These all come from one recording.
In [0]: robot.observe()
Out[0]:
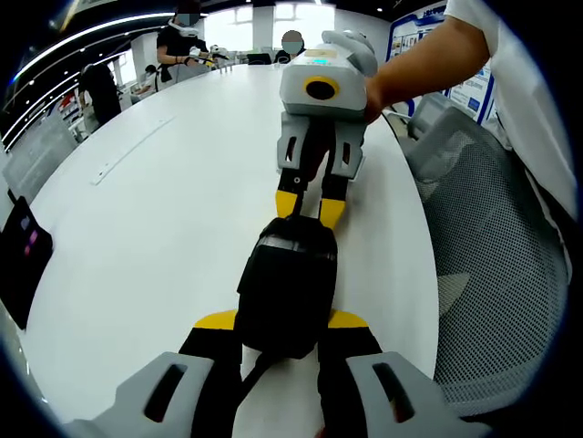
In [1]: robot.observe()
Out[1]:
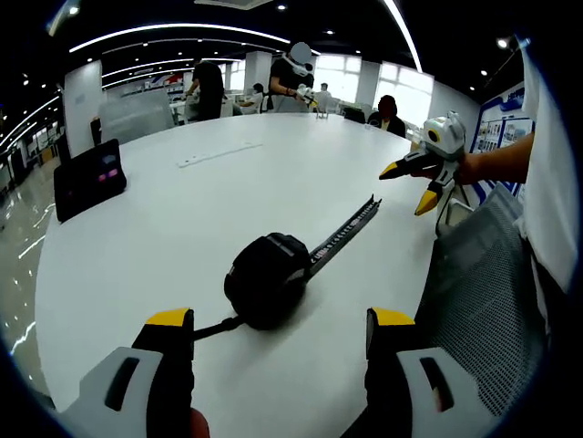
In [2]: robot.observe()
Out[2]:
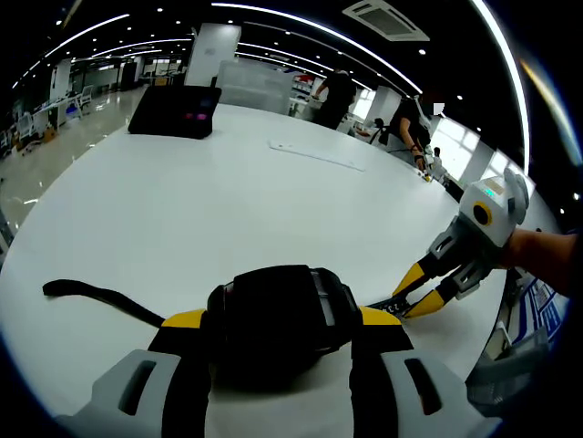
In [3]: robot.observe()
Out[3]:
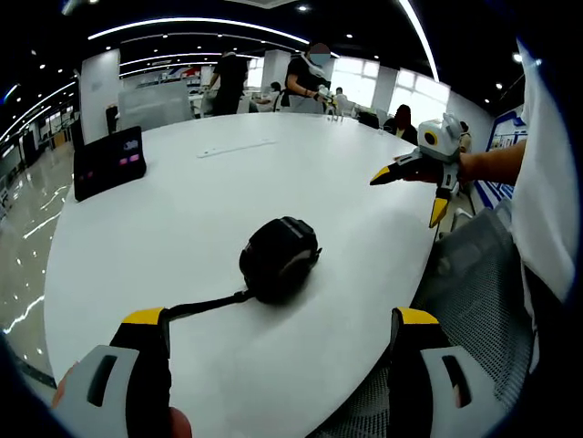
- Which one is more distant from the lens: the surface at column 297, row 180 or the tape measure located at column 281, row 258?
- The surface at column 297, row 180 lies farther out.
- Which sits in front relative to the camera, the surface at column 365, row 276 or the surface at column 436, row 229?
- The surface at column 365, row 276 is in front.
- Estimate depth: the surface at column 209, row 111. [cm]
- Approximately 229.7 cm.
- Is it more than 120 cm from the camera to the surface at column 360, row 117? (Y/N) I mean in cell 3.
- Y.
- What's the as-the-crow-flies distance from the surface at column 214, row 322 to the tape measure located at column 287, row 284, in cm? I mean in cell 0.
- Approximately 4.7 cm.
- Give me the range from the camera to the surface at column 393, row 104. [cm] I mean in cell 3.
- About 401.9 cm from the camera.
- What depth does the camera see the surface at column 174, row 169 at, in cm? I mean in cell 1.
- Close to 43.8 cm.
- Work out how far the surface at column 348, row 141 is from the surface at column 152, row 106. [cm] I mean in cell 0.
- It's about 83.9 cm.
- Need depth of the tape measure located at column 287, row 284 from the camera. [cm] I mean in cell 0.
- The tape measure located at column 287, row 284 sits about 8.0 cm away.
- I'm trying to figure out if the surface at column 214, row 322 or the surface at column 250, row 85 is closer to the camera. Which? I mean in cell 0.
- Closer: the surface at column 214, row 322
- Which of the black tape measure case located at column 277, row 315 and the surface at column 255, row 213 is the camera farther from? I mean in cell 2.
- The farther one is the surface at column 255, row 213.
